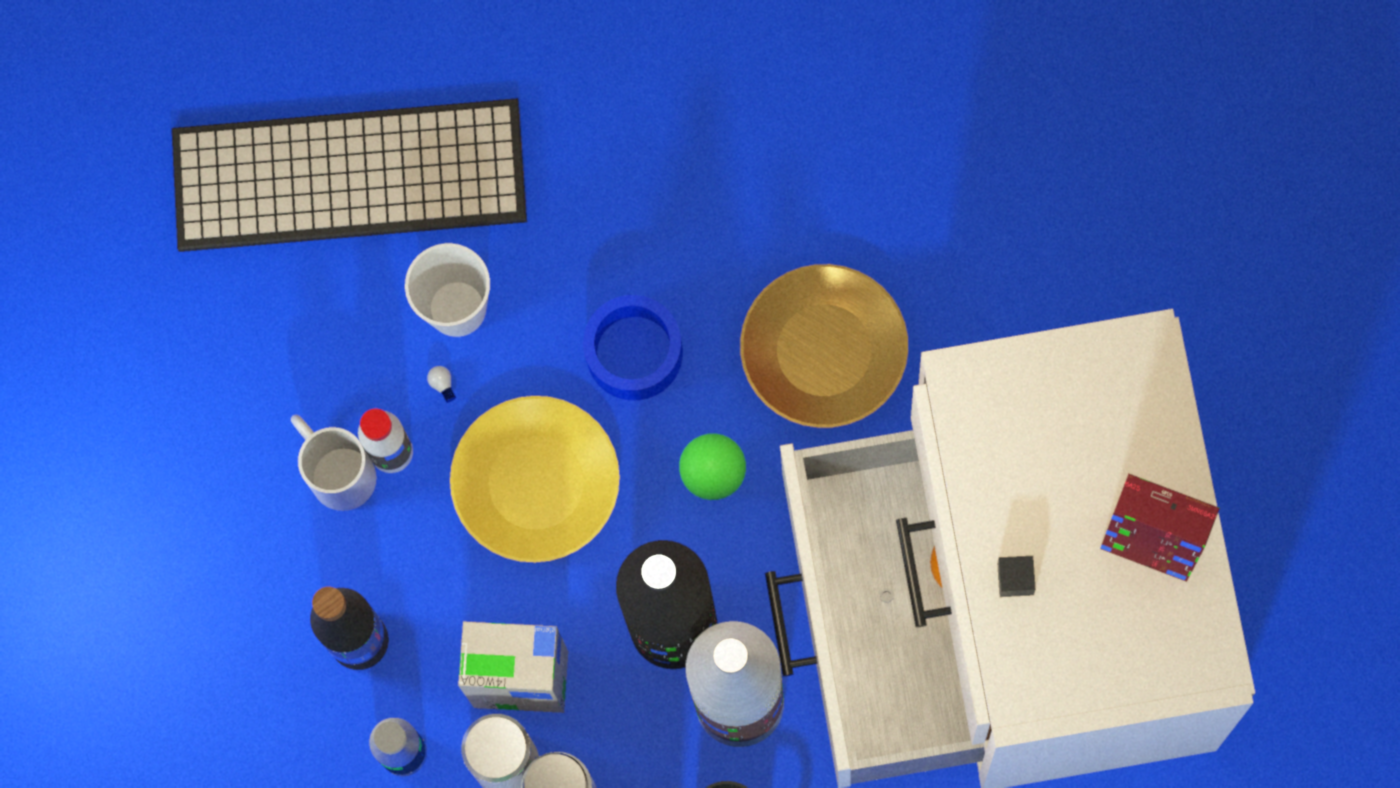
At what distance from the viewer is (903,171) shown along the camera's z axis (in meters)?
3.81

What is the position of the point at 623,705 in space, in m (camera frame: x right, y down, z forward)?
(-0.076, 0.309, 3.700)

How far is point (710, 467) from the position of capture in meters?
3.68

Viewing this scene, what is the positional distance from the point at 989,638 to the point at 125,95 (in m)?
1.12

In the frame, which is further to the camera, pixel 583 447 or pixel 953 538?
pixel 583 447

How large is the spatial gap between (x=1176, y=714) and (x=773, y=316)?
66.7 centimetres

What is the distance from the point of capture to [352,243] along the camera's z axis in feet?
12.52

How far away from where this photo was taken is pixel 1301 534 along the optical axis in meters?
3.71

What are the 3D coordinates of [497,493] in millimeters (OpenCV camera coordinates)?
(-203, 100, 3748)

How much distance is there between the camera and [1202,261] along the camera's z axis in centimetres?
377.8

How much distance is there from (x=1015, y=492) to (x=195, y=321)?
0.92 metres

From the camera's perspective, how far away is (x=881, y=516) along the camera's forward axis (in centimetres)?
371.2

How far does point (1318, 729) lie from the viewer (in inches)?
144.47

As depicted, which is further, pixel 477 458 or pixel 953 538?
pixel 477 458

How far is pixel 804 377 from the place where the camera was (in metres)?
3.76

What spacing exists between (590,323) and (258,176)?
15.05 inches
